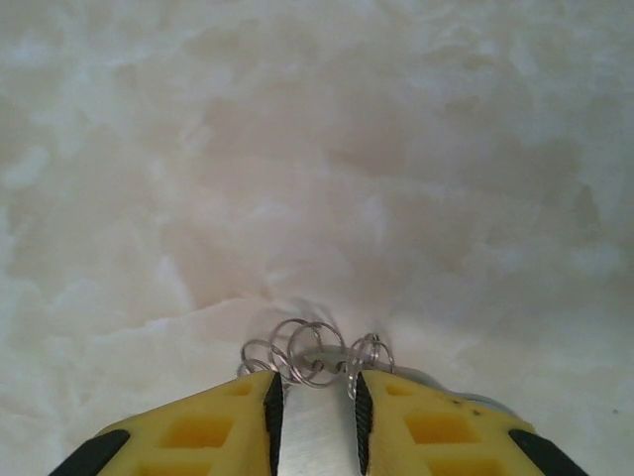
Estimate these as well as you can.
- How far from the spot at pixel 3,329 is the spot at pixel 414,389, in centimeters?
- 18.1 centimeters
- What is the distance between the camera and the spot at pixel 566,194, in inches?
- 5.6 inches
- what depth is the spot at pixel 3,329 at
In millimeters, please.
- 168 millimeters
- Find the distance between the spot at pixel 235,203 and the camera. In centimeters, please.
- 15.9 centimeters
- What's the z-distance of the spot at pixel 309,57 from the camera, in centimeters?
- 16.1 centimeters
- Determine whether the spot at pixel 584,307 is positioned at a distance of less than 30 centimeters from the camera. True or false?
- True
